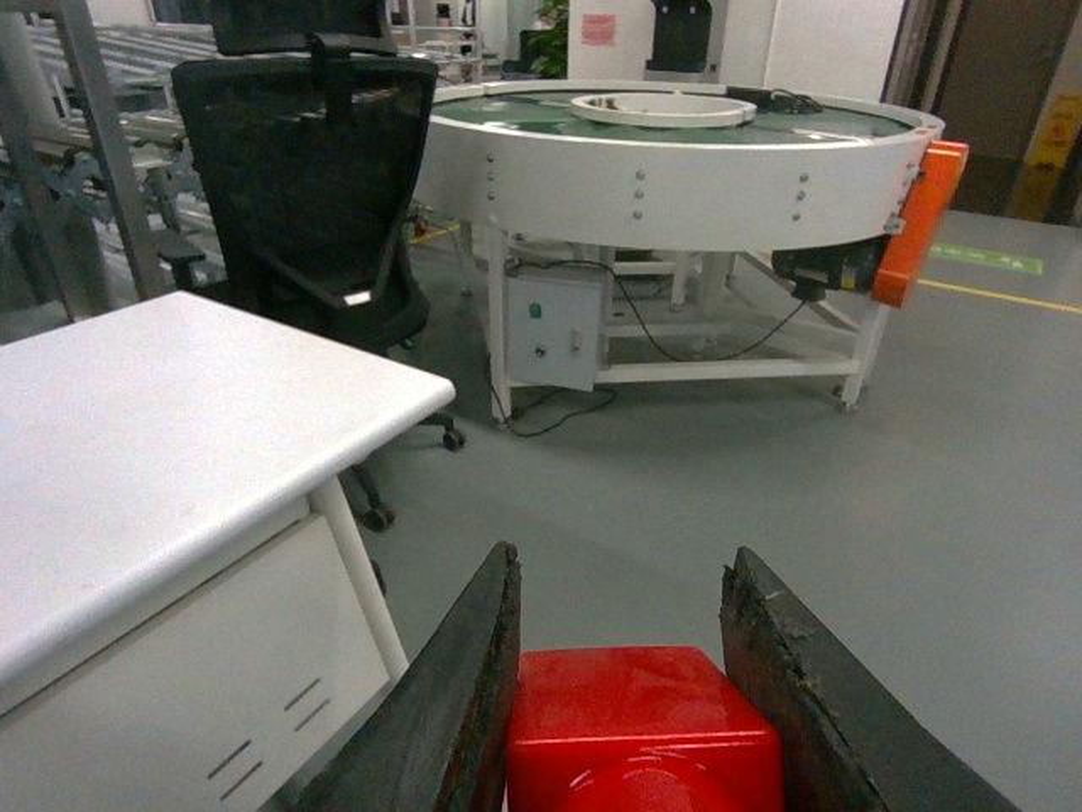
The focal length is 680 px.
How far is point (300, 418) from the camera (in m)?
0.653
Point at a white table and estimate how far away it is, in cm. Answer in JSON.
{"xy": [154, 440], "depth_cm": 61.7}
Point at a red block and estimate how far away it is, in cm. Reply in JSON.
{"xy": [643, 729], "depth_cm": 7.7}
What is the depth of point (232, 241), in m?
1.316
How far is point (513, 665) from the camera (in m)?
0.084
